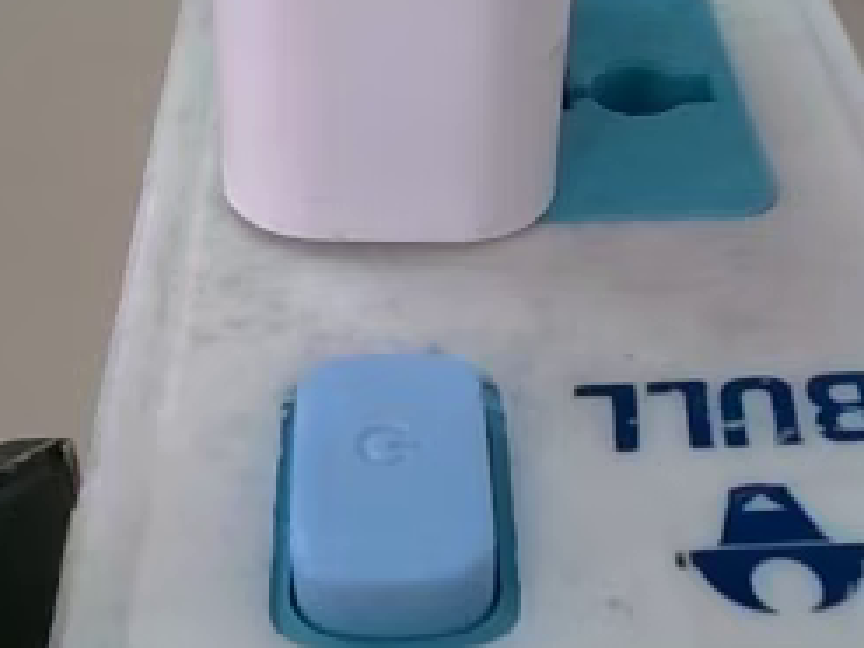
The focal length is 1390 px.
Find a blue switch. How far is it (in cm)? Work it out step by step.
Location: (397, 502)
Opposite edges: (288, 497), (494, 497)
Apparent size = 494 - 288 = 206 px
Real size ≈ 1.1 cm
Distance from the camera = focal length · real size / apparent size = 1390 · 1.1 / 206 = 7.4 cm
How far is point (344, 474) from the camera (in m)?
0.07
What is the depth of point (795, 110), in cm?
10.2
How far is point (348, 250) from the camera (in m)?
0.09
